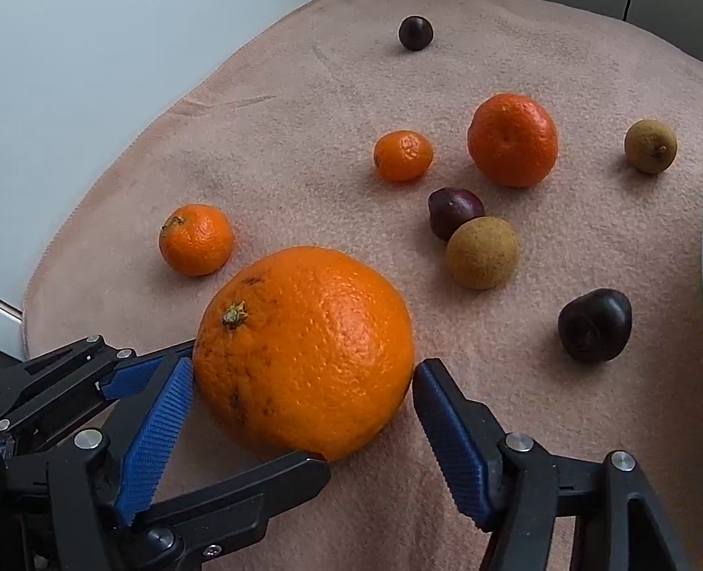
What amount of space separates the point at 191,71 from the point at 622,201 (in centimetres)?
31.9

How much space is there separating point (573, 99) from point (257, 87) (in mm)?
219

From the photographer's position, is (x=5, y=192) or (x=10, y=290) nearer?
(x=5, y=192)

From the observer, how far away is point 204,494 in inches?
3.24

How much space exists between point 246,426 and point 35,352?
0.224 m

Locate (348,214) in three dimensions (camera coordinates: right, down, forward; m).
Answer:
(-0.001, -0.033, 0.181)

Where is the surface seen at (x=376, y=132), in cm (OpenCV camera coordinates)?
(1.5, -8.2, 19.9)

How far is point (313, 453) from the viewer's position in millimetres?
99

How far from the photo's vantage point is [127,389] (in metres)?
0.134

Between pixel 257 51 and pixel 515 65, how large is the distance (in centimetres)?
21.4

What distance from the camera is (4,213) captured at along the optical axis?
20.8 centimetres

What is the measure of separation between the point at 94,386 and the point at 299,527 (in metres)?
0.096

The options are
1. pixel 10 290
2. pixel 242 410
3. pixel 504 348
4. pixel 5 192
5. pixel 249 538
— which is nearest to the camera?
pixel 249 538

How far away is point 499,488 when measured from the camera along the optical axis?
69 millimetres

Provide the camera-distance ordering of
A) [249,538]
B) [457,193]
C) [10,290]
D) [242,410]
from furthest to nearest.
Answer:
[10,290]
[457,193]
[242,410]
[249,538]

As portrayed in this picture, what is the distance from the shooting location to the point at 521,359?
0.128m

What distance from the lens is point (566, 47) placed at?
0.189m

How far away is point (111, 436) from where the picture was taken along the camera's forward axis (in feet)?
0.232

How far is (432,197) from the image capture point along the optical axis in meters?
0.157

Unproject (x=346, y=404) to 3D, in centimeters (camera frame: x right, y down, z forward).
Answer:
(-0.1, 3.1, 10.0)

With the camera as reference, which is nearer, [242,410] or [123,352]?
[242,410]

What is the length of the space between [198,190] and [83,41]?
154mm
